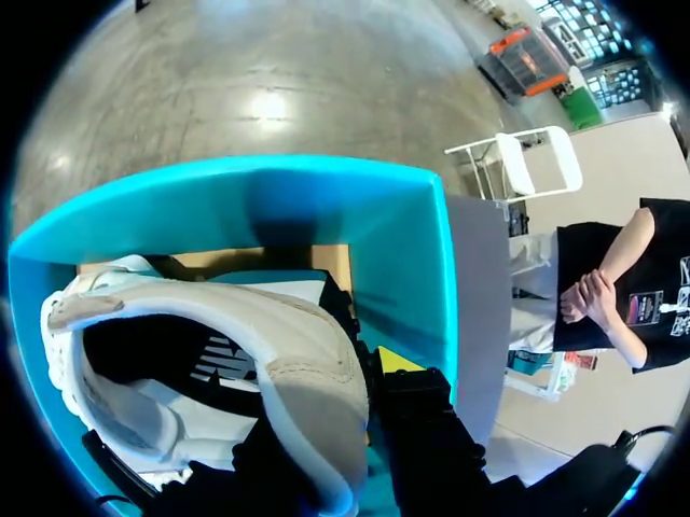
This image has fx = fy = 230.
Q1. Please tell me whether the spot at pixel column 348, row 253 or the spot at pixel column 372, row 110 is farther from the camera.
(1) the spot at pixel column 348, row 253
(2) the spot at pixel column 372, row 110
A1. 2

Q2. Please tell me the depth of the spot at pixel column 541, row 228 as seen from the camera.
(1) 1.04 m
(2) 1.56 m
(3) 2.33 m
A2. 2

Q3. Looking from the camera, how much further away is the spot at pixel column 484, row 126 than the spot at pixel column 198, row 184?
(1) 2.20 m
(2) 1.56 m
A3. 2

